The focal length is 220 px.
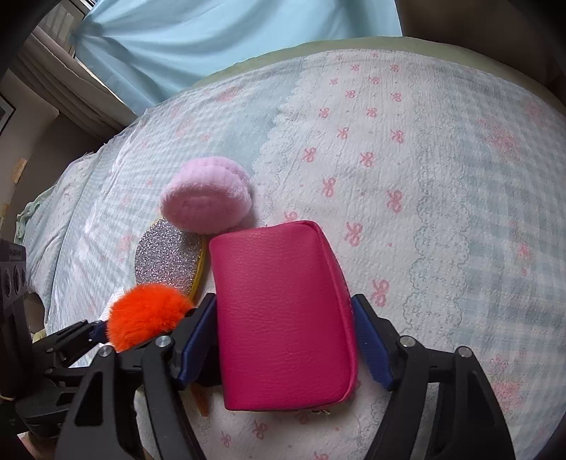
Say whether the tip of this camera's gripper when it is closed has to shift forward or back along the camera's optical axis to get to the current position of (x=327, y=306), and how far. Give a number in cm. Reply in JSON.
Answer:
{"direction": "back", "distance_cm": 3.5}

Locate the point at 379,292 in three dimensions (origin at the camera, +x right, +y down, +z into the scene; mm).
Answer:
(57, 30, 117)

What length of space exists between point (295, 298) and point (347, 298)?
0.027 metres

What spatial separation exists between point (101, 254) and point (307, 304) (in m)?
0.399

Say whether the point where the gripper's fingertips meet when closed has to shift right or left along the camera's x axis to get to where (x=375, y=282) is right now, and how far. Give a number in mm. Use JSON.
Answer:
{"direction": "right", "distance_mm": 54}

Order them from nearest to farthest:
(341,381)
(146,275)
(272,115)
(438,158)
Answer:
(341,381)
(438,158)
(146,275)
(272,115)

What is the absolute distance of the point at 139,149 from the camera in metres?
0.382

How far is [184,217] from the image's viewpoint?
6.04 inches

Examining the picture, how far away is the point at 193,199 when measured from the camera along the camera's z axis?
14.4cm

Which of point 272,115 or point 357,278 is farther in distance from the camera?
point 272,115

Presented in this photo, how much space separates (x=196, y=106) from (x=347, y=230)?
359 mm

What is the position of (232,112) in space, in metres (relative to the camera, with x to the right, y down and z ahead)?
(-0.070, -0.176, 0.254)

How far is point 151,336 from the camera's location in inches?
4.27

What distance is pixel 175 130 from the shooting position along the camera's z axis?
0.318 meters

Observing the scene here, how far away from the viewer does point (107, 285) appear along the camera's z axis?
25.2cm

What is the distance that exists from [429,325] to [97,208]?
0.651 m

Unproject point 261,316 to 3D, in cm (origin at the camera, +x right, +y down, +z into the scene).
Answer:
(-1.0, 3.4, 9.3)

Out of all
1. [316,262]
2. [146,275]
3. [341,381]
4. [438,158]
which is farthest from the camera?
[146,275]

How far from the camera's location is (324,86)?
7.92 inches

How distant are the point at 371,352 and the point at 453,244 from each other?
0.086 metres

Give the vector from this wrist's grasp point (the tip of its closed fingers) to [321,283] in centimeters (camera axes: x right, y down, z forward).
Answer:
(1.7, -1.7, -3.0)

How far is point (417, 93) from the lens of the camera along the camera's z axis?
0.486ft

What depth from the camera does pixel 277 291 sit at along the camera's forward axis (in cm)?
9.8

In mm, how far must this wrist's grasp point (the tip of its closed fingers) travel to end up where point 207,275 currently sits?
76

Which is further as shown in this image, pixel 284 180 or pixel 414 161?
pixel 284 180

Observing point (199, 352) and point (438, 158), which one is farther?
point (438, 158)
